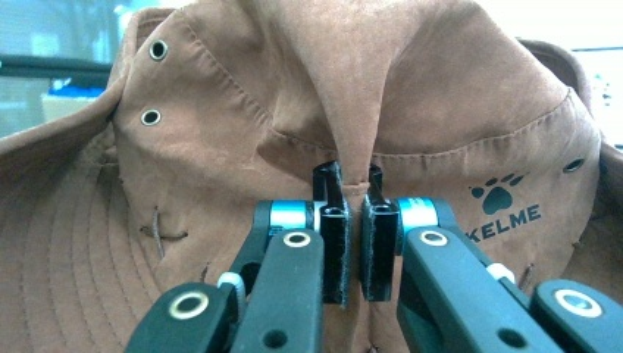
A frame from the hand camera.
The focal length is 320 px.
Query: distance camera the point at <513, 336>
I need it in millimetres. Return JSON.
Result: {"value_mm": 49}
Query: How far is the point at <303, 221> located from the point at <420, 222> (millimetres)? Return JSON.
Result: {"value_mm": 31}
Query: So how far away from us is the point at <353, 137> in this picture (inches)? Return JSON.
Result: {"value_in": 3.9}
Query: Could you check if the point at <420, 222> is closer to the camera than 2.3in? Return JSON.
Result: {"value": false}
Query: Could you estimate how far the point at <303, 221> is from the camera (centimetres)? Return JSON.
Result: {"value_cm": 8.4}
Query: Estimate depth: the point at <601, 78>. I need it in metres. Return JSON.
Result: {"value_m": 1.196}
